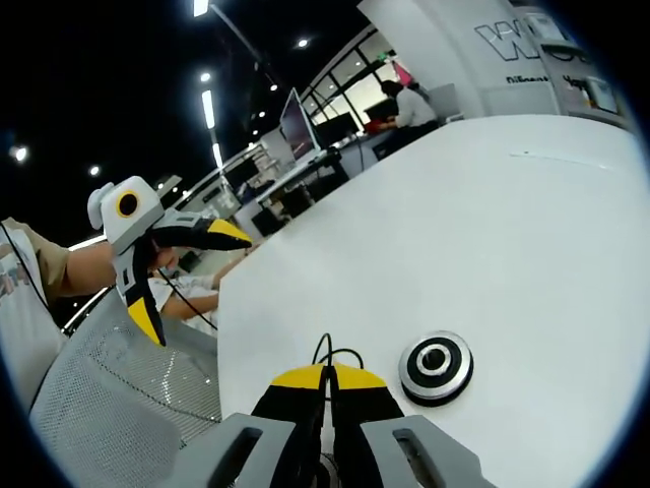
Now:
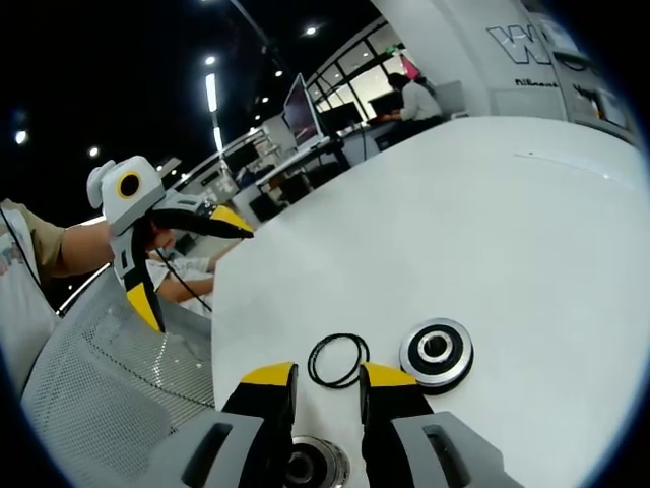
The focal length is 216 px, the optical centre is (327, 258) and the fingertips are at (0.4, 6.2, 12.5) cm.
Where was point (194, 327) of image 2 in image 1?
[199, 345]
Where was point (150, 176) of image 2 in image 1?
[148, 195]
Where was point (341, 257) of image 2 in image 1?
[341, 271]
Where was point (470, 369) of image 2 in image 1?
[469, 381]
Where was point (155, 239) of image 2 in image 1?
[158, 258]
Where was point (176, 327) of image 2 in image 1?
[181, 344]
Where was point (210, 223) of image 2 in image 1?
[209, 236]
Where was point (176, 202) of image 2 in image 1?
[175, 220]
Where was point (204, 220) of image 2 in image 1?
[202, 233]
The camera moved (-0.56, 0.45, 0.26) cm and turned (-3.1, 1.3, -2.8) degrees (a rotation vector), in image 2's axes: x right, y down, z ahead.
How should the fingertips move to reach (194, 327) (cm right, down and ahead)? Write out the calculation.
Same point in image 1: (199, 345)
Lens distortion: too large to triangulate
Estimated depth ≈ 25.4 cm
Right of the camera ≈ -19.0 cm
Down from the camera ≈ 9.9 cm
Offset = (right, down, depth) − fingertips = (-19.0, 9.9, 25.4) − (0.4, 6.2, 12.5) = (-19.4, 3.7, 12.9) cm
If I closed now, would that point be between the fingertips? no
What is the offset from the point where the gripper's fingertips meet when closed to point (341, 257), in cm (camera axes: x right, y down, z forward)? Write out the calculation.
Same point in image 1: (341, 271)
Lens distortion: small
With the camera's turn undone = (341, 271) rotated by (3.1, -1.3, 2.8) degrees = (336, 260)
Shift in x = 336 − 341 = -5 px, too small to triangulate
Estimated depth ≈ 24.9 cm
Right of the camera = (x − centre x) × depth / focal length = (341 − 327) × 24.9 / 216 = 1.6 cm
Down from the camera = (y − centre y) × depth / focal length = (257 − 258) × 24.9 / 216 = -0.1 cm
Offset = (right, down, depth) − fingertips = (1.6, -0.1, 24.9) − (0.4, 6.2, 12.5) = (1.2, -6.3, 12.4) cm
If I closed now, would that point be between the fingertips? no
